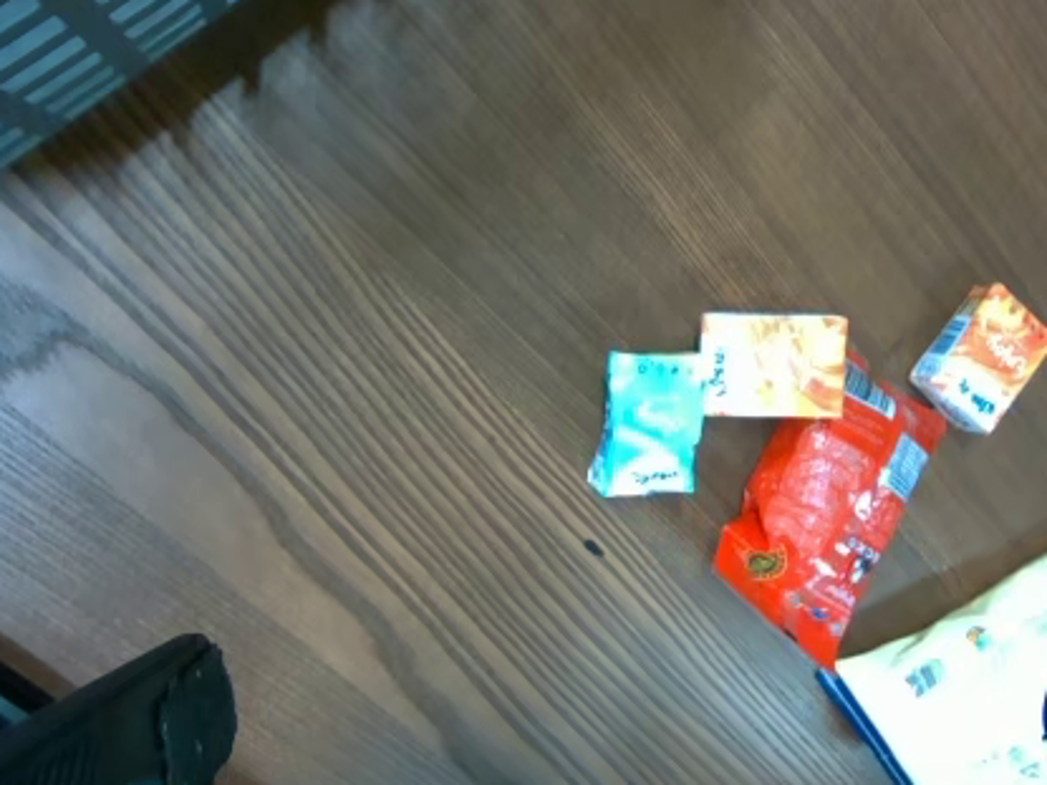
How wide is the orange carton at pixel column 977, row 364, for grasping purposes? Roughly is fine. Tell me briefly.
76 mm
